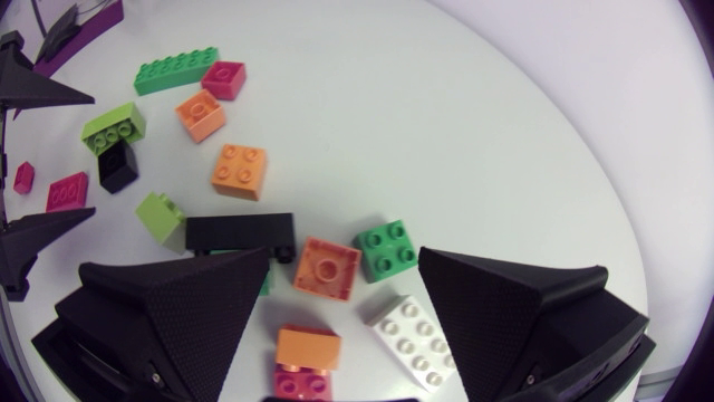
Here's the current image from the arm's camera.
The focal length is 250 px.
camera-to-point at (387,314) distance (millimetres) = 137
Euclidean distance the point at (231,340) to the point at (275,183) (millimetres) = 119
depth of the point at (154,194) (millimetres) = 124
